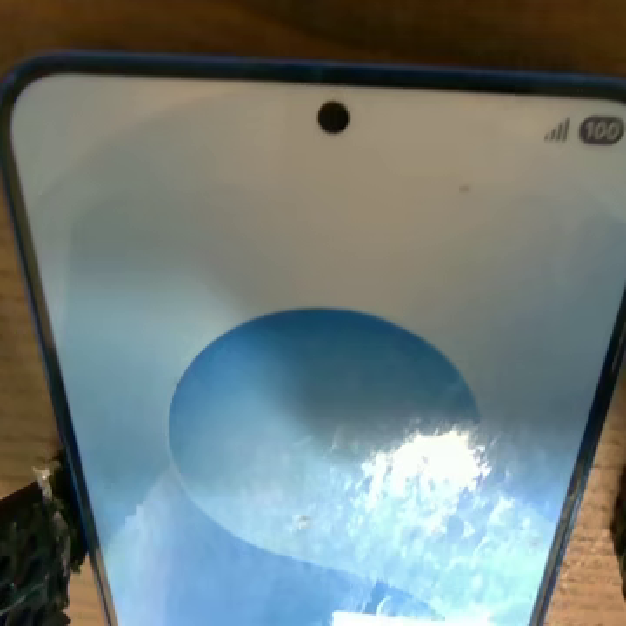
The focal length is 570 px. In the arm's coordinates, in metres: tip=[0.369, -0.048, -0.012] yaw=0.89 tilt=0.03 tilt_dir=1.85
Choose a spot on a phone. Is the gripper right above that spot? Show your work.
Phone: pixel (331, 348)
Spot straight below the gripper: (346, 513)
Gap right in the picture ≈ -0.003 m
Gap up in the picture ≈ 0.037 m
Picture right, in the arm's axes = (cos(yaw), sin(yaw)) = (cos(0.89), sin(0.89)) = (0.629, 0.777)
Picture up, in the arm's axes = (-sin(yaw), cos(yaw)) = (-0.777, 0.629)
Move = gap right × picture right + gap up × picture up = -0.003 × (0.629, 0.777) + 0.037 × (-0.777, 0.629) = (-0.031, 0.021) m
Goal = tip + move = (0.369, -0.048) + (-0.031, 0.021) = (0.338, -0.027) m
Distance to move = √((-0.031)² + 0.021²) = 0.037 m
Lined up (within 0.02 m)? 0.037 ≥ 0.02, so no
